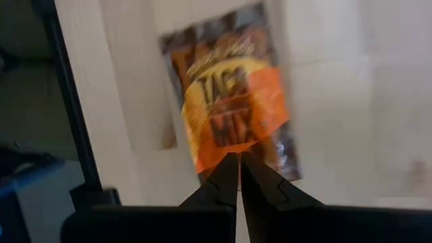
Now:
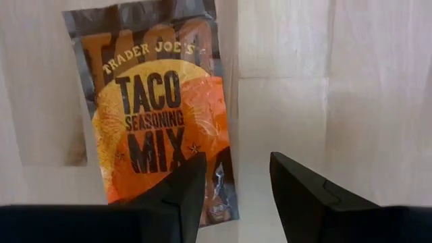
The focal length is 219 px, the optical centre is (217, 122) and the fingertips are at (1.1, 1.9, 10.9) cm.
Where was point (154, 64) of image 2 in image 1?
[225, 63]
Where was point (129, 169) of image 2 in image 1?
[212, 145]
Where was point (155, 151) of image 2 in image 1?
[232, 129]
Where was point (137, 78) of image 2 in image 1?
[213, 76]
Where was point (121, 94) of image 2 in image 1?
[202, 90]
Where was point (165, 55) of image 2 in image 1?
[233, 55]
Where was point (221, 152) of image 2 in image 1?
[283, 125]
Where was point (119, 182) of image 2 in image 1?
[205, 156]
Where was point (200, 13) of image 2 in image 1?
[256, 19]
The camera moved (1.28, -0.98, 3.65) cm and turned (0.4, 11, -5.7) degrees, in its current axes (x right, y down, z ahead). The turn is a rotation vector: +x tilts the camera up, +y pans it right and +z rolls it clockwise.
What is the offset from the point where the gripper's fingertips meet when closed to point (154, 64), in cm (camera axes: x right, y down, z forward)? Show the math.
In image 1: (225, 63)
Lens distortion: small
Without the rotation = (225, 63) rotated by (-0.4, -11, 5.7) degrees = (189, 63)
Parallax in x = 189 − 154 = 35 px
Pixels from centre = 189 − 217 = -28 px
Depth = (focal length × move right − pixels from centre × move ahead) / parallax = (219 × 1.28 − (-28) × 3.65) / 35 = (280.32 − (-102.2)) / 35 = 382.52 / 35 = 10.9 cm
Right of the camera = (x − centre x) × depth / focal length = (154 − 217) × 10.9 / 219 = -3.1 cm
Down from the camera = (y − centre y) × depth / focal length = (64 − 122) × 10.9 / 219 = -2.9 cm
From the fingertips = (right, down, depth) − fingertips = (-3.1, -2.9, 10.9) − (1.1, 1.9, 10.9) = (-4.2, -4.8, 0.0) cm
If I closed now, would that point be between the fingertips? no
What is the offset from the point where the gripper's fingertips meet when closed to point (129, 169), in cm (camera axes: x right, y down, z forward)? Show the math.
In image 1: (212, 145)
Lens distortion: small
Without the rotation = (212, 145) rotated by (-0.4, -11, 5.7) degrees = (167, 144)
Parallax in x = 167 − 129 = 38 px
Pixels from centre = 167 − 217 = -50 px
Depth = (focal length × move right − pixels from centre × move ahead) / parallax = (219 × 1.28 − (-50) × 3.65) / 38 = (280.32 − (-182.5)) / 38 = 462.82 / 38 = 12.2 cm
Right of the camera = (x − centre x) × depth / focal length = (129 − 217) × 12.2 / 219 = -4.9 cm
Down from the camera = (y − centre y) × depth / focal length = (169 − 122) × 12.2 / 219 = 2.6 cm
From the fingertips = (right, down, depth) − fingertips = (-4.9, 2.6, 12.2) − (1.1, 1.9, 10.9) = (-6.0, 0.7, 1.3) cm
If I closed now, would that point be between the fingertips? no
